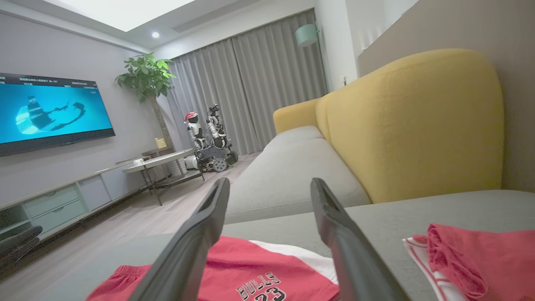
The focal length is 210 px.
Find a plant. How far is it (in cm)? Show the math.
Position in the image: (146, 75)
Opposite edges: (137, 96), (156, 59)
Apparent size = sqrt((156 - 137)**2 + (96 - 59)**2) = 42 px
Real size ~ 65.1 cm
Distance = focal length * real size / apparent size = 210 * 65.1 / 42 = 325.5 cm
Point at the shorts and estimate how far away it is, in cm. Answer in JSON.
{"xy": [259, 272], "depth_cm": 30.7}
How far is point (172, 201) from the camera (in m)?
2.20
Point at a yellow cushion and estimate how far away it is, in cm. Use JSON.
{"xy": [413, 126], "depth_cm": 49.3}
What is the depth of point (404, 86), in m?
0.48
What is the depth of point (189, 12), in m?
3.02
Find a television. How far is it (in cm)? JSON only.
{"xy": [50, 113], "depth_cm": 202.8}
